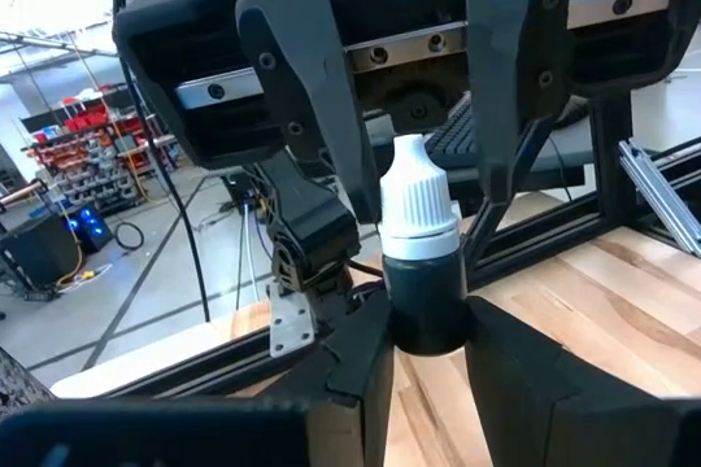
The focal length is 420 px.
What is the real-world size of the small bottle at (419, 221) at its longest in centimetres? Use a full sentence.

The longest visible dimension of the small bottle at (419, 221) is 4.8 cm.

Where along the depth axis is the small bottle at (419, 221), counting from the camera in centimetres? Use a full sentence.

In this image, the depth of the small bottle at (419, 221) is roughly 8.3 cm.

The small bottle at (419, 221) width in centimetres? Use a full sentence.

A gripper closing on the small bottle at (419, 221) needs an opening of about 1.6 cm.

